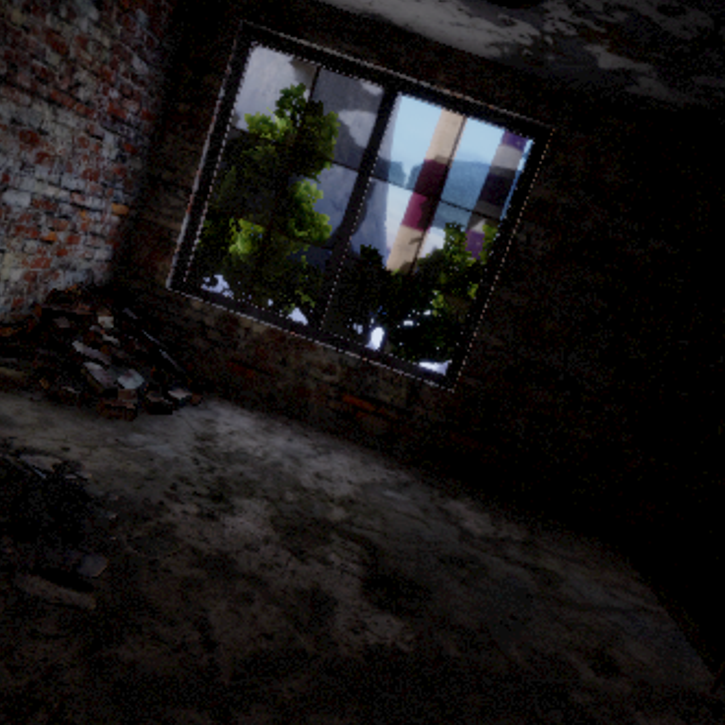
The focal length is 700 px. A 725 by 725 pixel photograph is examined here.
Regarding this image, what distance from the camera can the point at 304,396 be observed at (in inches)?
236

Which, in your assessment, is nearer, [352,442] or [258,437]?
[258,437]

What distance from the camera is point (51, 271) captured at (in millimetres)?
4934

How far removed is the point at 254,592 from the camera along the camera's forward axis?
2.91 metres

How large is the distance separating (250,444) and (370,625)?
2195 mm

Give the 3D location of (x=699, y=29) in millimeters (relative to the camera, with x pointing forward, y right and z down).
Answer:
(3946, 1809, -1765)

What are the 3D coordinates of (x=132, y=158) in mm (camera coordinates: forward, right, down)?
(5577, -1803, -1557)

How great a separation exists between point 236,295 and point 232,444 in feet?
58.7

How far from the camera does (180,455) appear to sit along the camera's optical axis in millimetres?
4234

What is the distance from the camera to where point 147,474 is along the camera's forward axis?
3767mm

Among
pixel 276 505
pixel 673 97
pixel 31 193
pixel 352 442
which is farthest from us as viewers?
pixel 352 442

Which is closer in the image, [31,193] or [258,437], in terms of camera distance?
[31,193]

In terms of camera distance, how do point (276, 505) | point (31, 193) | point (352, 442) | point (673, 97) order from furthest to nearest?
1. point (352, 442)
2. point (673, 97)
3. point (31, 193)
4. point (276, 505)

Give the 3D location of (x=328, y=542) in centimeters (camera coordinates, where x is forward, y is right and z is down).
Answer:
(370, -19, 99)

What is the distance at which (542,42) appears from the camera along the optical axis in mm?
4889

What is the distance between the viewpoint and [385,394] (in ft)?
19.4

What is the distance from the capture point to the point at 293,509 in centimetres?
399

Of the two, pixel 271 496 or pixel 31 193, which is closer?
pixel 271 496

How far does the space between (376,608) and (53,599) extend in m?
1.42

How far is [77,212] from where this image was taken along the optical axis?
198 inches

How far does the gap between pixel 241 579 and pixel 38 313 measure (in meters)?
2.81

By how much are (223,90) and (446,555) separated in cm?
412

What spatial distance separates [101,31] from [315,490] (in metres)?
3.23
